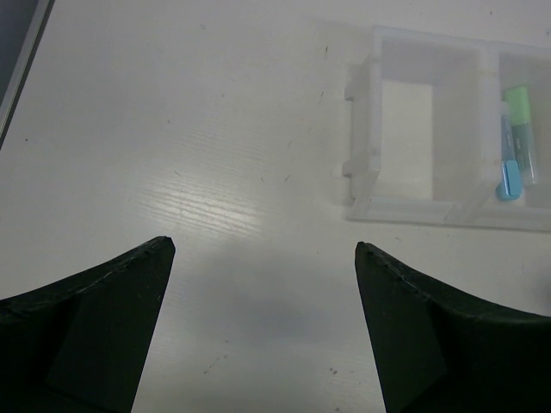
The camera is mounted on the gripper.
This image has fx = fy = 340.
(1) How much greater is the camera distance to the spot at pixel (207,311) than to the spot at pixel (457,293)? I need it in millimeters. Number only.
Solution: 257
(2) Quick one: the spot at pixel (521,75) or the spot at pixel (161,286), which is farther out from the camera?
Solution: spot at pixel (521,75)
(3) Tell me how far it is between the spot at pixel (161,286) and the spot at pixel (157,14). I need it in millimeters. Number only.
Solution: 344
(4) camera to the spot at pixel (479,190) distance pls
I need it in millimeters. Number only.
Solution: 322
(5) Along the viewing direction, how far away is the spot at pixel (105,177)? I need it in millimeters. Number only.
Solution: 343
